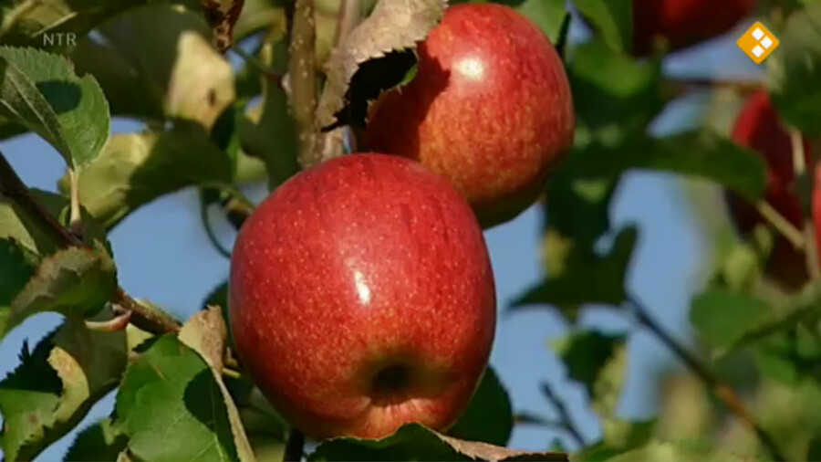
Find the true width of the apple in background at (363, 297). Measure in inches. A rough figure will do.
around 3 in

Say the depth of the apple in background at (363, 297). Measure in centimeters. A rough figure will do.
around 64 cm

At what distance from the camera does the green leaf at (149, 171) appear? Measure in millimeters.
around 733 mm

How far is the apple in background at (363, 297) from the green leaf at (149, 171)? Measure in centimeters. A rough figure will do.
around 12 cm

